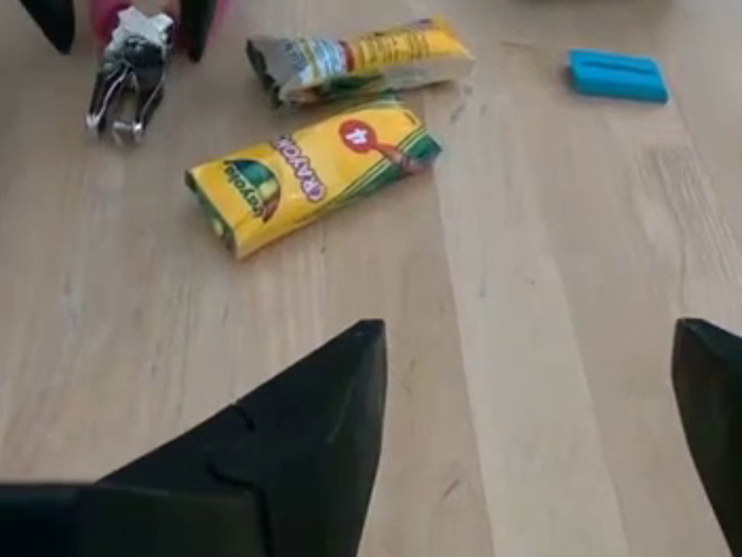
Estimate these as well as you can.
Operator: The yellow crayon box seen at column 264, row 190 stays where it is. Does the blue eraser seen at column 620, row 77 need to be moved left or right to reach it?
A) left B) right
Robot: A)
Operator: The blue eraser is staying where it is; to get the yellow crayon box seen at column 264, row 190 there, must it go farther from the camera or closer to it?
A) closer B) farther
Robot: B)
